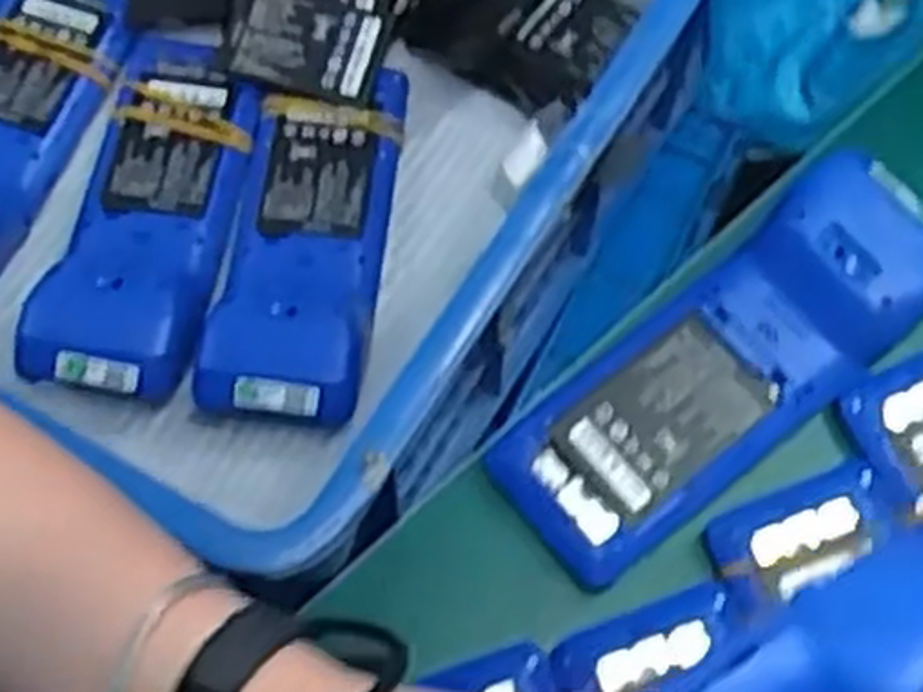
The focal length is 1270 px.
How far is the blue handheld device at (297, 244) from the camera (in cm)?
67.0
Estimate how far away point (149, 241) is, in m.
0.650
